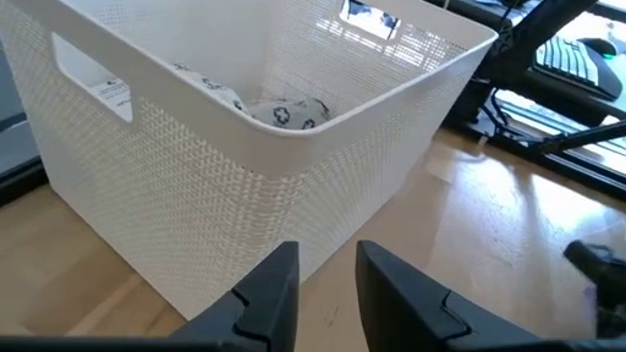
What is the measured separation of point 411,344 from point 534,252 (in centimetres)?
51.7

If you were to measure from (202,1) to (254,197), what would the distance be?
34.9cm

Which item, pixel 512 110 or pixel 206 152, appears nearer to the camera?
pixel 206 152

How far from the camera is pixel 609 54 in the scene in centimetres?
123.2

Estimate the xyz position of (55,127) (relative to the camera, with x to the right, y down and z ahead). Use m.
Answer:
(-0.193, -0.036, 0.285)

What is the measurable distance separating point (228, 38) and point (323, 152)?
14.65 inches

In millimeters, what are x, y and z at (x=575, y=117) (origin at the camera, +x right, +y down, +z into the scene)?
(577, -127, 908)

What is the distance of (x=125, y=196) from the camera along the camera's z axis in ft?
0.865

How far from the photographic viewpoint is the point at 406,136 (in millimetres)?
312

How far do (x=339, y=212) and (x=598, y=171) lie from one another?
0.654m

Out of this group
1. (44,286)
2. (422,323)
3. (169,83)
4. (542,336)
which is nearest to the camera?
(422,323)

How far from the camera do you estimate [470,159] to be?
2.199ft

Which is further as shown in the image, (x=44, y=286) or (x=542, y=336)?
(x=542, y=336)

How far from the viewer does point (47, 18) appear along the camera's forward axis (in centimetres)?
21.6

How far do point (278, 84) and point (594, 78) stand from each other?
777 mm

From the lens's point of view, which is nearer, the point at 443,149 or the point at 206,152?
the point at 206,152

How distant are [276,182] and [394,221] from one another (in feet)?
1.103

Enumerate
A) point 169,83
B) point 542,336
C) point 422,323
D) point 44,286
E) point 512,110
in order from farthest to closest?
1. point 512,110
2. point 542,336
3. point 44,286
4. point 169,83
5. point 422,323

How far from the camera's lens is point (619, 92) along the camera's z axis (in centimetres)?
92.6

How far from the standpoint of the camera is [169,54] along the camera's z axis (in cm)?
43.1

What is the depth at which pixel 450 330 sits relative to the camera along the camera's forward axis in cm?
6.1

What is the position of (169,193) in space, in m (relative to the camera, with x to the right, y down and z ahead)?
(-0.083, 0.010, 0.224)

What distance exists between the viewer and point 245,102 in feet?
1.874
